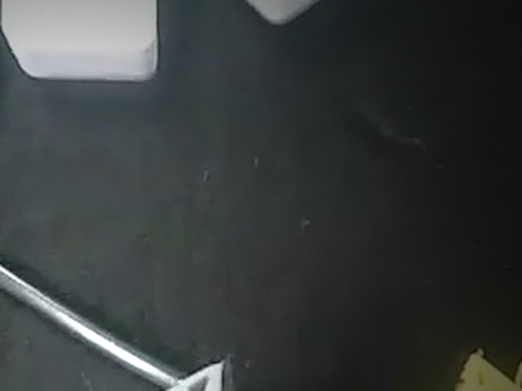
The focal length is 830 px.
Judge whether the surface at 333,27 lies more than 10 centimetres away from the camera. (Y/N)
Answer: Y.
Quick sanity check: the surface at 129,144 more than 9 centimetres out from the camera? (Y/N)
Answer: Y.
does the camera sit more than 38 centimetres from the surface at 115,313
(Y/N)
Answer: N.
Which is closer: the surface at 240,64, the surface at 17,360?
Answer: The surface at 17,360, by the look of it.
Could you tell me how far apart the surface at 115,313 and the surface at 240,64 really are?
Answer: Around 6.6 centimetres, point to point.
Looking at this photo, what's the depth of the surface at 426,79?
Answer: Its depth is about 20.4 centimetres.
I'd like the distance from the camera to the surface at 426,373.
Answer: I'd estimate 17.9 centimetres.
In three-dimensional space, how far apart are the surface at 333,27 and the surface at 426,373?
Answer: My estimate is 8.7 centimetres.
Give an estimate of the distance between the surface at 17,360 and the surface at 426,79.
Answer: Approximately 11.5 centimetres.
